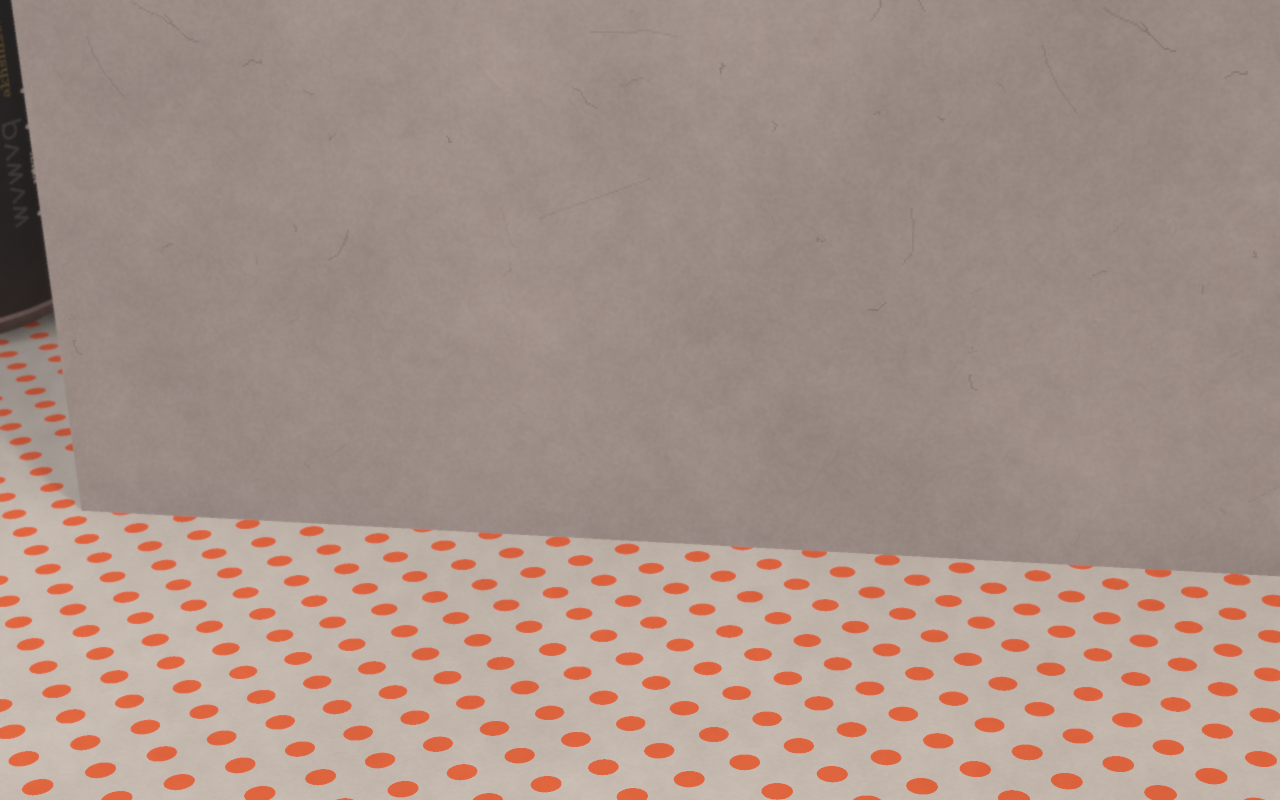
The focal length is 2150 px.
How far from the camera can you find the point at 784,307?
1.090 ft

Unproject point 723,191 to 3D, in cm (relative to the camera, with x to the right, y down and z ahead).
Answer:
(1.3, -3.2, 32.7)

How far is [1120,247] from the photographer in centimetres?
31.9

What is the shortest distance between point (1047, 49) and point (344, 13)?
0.348 ft

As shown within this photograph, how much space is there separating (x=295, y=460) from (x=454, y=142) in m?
0.063

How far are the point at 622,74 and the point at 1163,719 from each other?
12.3cm

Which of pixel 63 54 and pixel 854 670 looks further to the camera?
pixel 63 54

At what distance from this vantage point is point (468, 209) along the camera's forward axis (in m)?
0.337

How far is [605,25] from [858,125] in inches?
1.60

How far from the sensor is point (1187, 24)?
1.001 ft

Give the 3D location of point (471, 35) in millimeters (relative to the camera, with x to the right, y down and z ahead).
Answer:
(-26, -55, 326)

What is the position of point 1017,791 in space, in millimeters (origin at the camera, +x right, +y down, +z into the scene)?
(49, 51, 277)

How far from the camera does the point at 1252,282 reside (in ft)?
1.039

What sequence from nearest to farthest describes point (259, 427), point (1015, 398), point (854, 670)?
1. point (854, 670)
2. point (1015, 398)
3. point (259, 427)

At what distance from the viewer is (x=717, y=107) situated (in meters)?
0.323

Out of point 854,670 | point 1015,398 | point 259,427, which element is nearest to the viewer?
point 854,670

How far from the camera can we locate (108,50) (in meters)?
0.339

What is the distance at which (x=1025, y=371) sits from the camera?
0.328 metres

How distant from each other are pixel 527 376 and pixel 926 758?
97 millimetres

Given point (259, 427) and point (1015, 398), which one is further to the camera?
point (259, 427)

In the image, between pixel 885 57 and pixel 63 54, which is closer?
pixel 885 57

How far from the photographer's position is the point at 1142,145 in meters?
0.313

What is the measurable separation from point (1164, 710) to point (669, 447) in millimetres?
91
